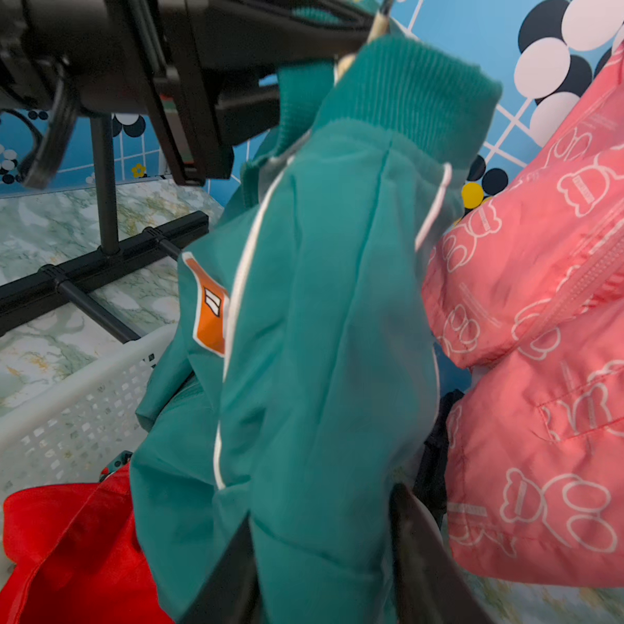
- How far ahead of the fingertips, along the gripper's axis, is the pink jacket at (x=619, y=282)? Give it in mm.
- 144 mm
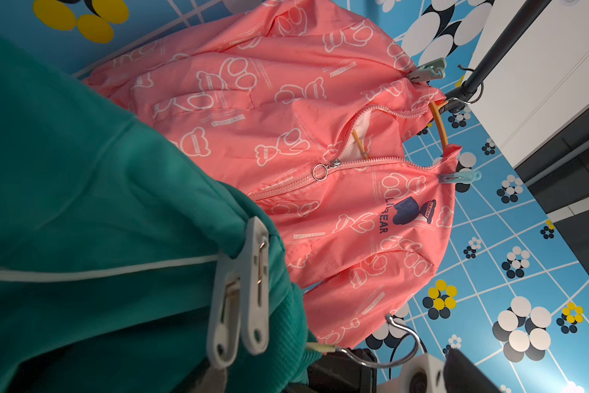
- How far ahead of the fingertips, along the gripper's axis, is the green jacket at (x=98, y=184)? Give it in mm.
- 19 mm
